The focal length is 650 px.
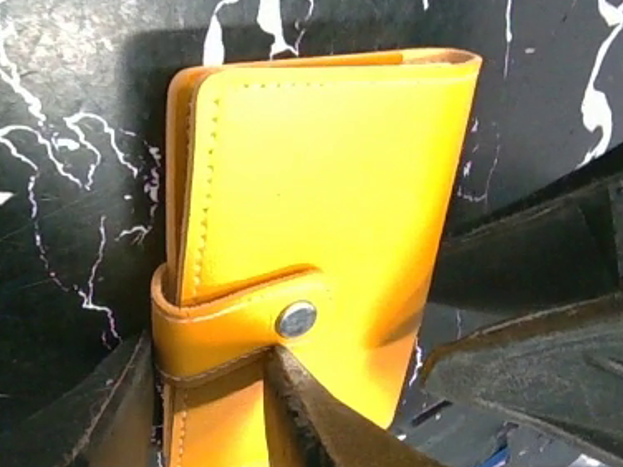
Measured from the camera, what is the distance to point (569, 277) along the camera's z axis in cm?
18.8

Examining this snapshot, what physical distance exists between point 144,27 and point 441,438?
8.94 inches

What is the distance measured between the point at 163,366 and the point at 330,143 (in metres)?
0.058

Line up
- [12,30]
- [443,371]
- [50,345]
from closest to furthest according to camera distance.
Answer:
[12,30], [50,345], [443,371]

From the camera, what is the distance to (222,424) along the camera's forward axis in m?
0.149

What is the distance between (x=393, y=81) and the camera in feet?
0.428

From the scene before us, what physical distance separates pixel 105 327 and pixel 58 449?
0.061 meters

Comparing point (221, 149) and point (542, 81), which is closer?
point (221, 149)

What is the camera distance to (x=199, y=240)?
0.407ft

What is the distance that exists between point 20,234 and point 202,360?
0.046m

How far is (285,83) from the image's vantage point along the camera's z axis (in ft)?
0.387

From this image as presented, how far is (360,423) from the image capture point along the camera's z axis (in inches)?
3.76

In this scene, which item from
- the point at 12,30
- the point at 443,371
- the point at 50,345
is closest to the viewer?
the point at 12,30

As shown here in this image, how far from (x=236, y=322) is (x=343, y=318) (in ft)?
0.105

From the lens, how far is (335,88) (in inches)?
4.87

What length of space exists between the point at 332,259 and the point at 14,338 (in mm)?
69

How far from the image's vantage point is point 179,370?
0.134m

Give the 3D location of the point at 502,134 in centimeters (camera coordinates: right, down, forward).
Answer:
(5.6, -2.9, 20.6)

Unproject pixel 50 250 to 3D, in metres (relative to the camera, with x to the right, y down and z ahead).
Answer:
(-0.050, 0.003, 0.120)

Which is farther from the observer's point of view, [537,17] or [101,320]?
[537,17]

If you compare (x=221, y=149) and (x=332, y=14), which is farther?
(x=332, y=14)

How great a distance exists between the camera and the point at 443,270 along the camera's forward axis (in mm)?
187

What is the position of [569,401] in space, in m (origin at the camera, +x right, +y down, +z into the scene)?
(0.058, 0.038, 0.155)
